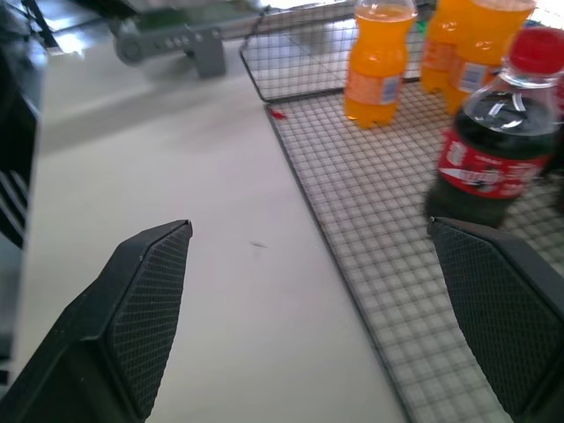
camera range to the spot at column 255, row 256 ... 279 mm
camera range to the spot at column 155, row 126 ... 414 mm
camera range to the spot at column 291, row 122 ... 417 mm
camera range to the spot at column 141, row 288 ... 67 mm
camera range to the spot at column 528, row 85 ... 200 mm
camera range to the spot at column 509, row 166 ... 220 mm
